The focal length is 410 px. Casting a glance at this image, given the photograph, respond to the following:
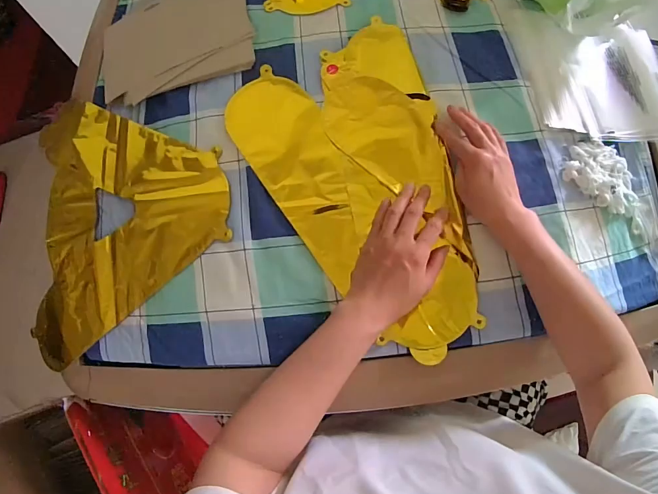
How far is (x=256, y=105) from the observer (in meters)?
0.48

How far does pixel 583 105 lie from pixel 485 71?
0.15 metres

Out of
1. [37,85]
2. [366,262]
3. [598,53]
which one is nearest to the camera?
[366,262]

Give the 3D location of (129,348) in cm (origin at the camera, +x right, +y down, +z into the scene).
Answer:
(-24.3, 12.5, 44.1)

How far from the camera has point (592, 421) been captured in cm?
29.5

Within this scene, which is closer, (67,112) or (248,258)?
(248,258)

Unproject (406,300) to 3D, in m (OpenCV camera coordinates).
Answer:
(0.078, 0.054, 0.403)

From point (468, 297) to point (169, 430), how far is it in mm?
591

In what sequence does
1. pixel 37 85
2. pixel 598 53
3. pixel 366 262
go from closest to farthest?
pixel 366 262 → pixel 598 53 → pixel 37 85

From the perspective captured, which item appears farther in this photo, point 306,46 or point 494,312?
point 306,46

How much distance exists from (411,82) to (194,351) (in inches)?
16.53

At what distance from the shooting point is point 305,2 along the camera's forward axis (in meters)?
0.52

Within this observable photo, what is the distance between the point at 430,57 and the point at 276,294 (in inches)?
14.38

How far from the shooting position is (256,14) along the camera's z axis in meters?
0.51

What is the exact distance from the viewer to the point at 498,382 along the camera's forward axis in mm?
425

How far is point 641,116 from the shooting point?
45.2 cm

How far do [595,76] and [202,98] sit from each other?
0.57m

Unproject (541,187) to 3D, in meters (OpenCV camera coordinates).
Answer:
(0.261, -0.072, 0.447)

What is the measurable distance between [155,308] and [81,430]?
0.753 ft

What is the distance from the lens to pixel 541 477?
25.1 cm

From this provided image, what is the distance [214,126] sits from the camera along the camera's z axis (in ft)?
1.58

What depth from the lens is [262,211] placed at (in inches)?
18.13
